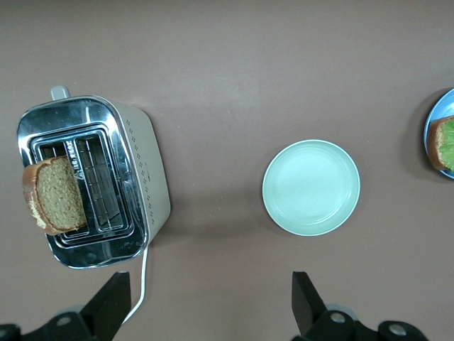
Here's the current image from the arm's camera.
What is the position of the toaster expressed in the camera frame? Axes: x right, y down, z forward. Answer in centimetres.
(-17.1, -5.0, 38.2)

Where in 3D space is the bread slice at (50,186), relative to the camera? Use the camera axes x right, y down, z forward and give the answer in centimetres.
(-24.3, 1.7, 36.9)

